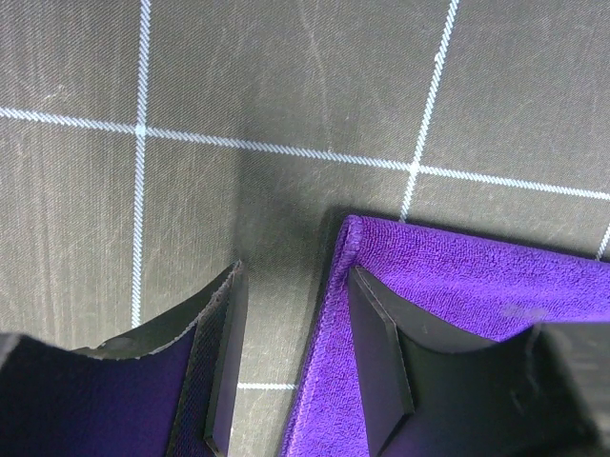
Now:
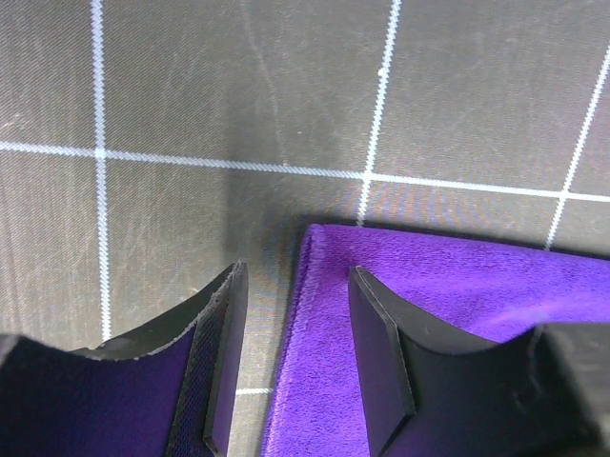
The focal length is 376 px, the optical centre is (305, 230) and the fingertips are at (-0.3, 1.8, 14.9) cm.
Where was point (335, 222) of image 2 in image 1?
[376, 215]
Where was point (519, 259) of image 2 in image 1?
[570, 268]
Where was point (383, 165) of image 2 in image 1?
[432, 157]
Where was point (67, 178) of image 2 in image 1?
[105, 155]
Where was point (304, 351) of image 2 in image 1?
[332, 348]
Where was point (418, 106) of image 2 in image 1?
[473, 95]
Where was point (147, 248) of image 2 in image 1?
[182, 232]
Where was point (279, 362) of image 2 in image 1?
[307, 358]
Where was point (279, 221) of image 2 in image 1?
[319, 211]
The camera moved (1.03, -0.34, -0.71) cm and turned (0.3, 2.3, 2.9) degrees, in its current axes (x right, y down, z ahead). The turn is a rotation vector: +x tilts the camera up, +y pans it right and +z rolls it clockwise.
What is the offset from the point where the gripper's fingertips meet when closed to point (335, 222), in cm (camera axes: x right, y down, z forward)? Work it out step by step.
Same point in image 1: (376, 215)
Lens distortion: small
Corrected for the turn = (376, 215) rotated by (-0.3, -2.3, -2.9) degrees = (360, 214)
Shift in x = 360 - 335 = 25 px
Pixels from centre = 360 - 305 = 55 px
Depth = (focal length * move right - pixels from centre * move ahead) / shift = (376 * 1.03 - 55 * (-0.71)) / 25 = (387.28 - (-39.05)) / 25 = 426.33 / 25 = 17.1 cm
Right of the camera = (x - centre x) * depth / focal length = (335 - 305) * 17.1 / 376 = 1.4 cm
Down from the camera = (y - centre y) * depth / focal length = (222 - 230) * 17.1 / 376 = -0.4 cm
Offset = (right, down, depth) - fingertips = (1.4, -0.4, 17.1) - (-0.3, 1.8, 14.9) = (1.7, -2.2, 2.2) cm
If I closed now, would that point be between the fingertips? no
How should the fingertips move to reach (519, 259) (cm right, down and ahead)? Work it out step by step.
Same point in image 1: (570, 268)
Lens distortion: small
Corrected for the turn = (570, 268) rotated by (-0.3, -2.3, -2.9) degrees = (550, 256)
Shift in x = 550 - 519 = 31 px
Pixels from centre = 550 - 305 = 245 px
Depth = (focal length * move right - pixels from centre * move ahead) / shift = (376 * 1.03 - 245 * (-0.71)) / 31 = (387.28 - (-173.95)) / 31 = 561.23 / 31 = 18.1 cm
Right of the camera = (x - centre x) * depth / focal length = (519 - 305) * 18.1 / 376 = 10.3 cm
Down from the camera = (y - centre y) * depth / focal length = (259 - 230) * 18.1 / 376 = 1.4 cm
Offset = (right, down, depth) - fingertips = (10.3, 1.4, 18.1) - (-0.3, 1.8, 14.9) = (10.6, -0.4, 3.2) cm
If I closed now, would that point be between the fingertips? no
